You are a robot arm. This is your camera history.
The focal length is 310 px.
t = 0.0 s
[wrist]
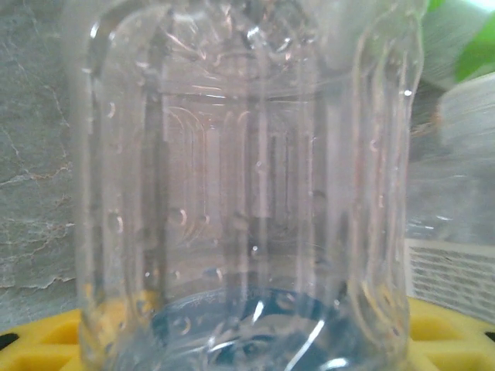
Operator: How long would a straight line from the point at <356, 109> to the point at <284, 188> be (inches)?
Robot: 2.1 inches
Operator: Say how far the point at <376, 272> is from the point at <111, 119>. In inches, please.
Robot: 5.6 inches
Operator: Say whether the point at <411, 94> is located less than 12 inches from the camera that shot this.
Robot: yep
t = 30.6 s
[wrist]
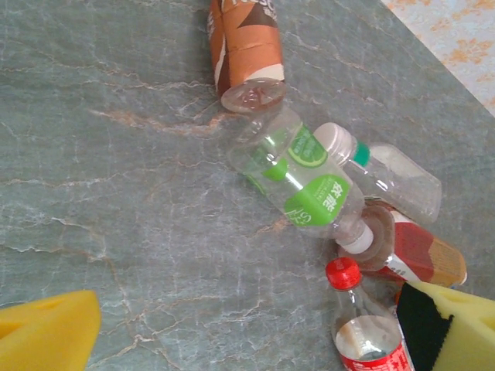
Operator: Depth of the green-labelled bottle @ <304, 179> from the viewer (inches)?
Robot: 9.4 inches
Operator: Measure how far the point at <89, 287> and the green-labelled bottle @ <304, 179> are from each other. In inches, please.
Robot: 6.8 inches
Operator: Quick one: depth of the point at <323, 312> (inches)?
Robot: 12.2 inches
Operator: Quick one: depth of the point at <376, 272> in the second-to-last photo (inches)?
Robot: 5.8 inches
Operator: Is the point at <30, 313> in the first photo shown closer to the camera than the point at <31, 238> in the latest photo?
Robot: yep
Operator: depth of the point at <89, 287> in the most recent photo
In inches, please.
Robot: 8.1 inches
